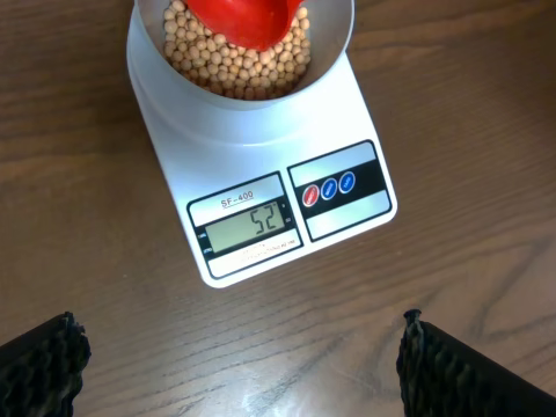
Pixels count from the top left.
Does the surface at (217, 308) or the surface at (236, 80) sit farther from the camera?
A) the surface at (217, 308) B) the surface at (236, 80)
A

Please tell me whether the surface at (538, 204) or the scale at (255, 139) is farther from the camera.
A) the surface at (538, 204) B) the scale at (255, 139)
A

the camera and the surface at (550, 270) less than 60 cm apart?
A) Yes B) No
A

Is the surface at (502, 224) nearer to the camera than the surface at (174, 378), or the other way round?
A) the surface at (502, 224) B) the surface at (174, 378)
B

